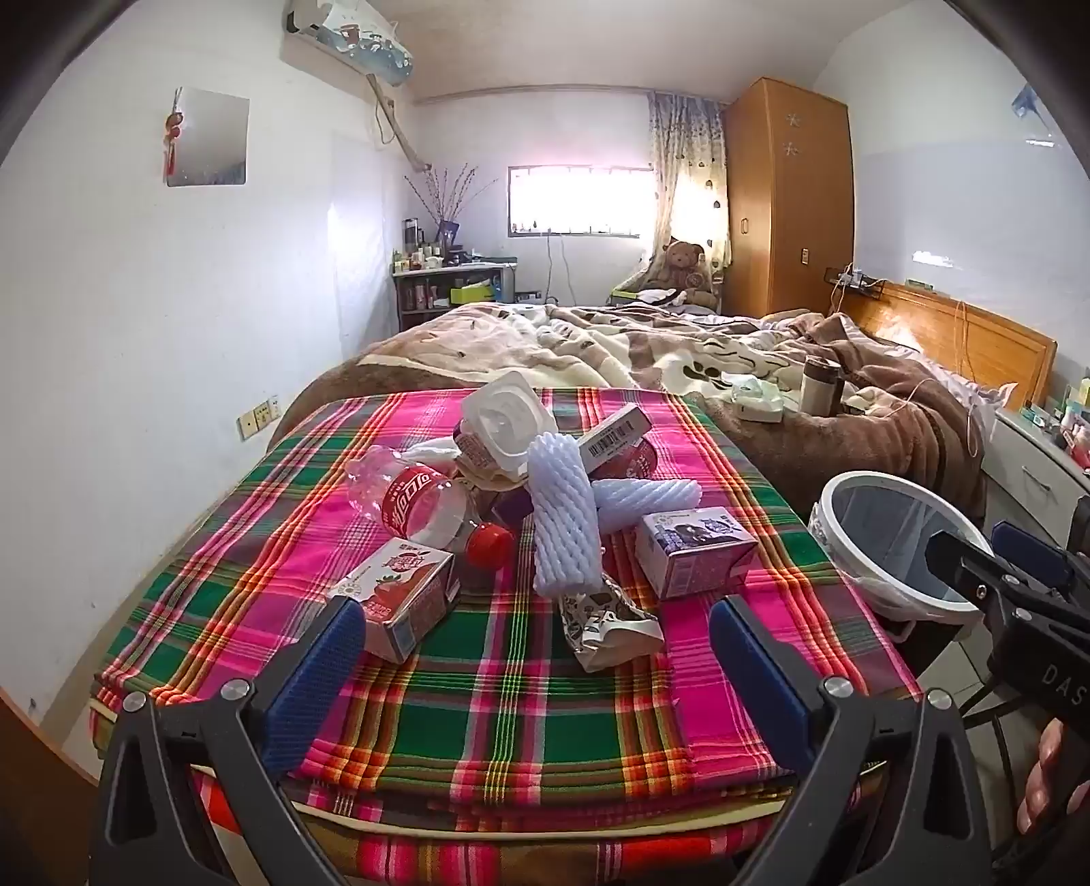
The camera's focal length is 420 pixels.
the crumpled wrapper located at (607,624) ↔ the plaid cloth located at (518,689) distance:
2.3 inches
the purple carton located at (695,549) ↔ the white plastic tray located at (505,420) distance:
6.1 inches
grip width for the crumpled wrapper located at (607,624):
1.7 inches
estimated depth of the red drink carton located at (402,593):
8.6 inches
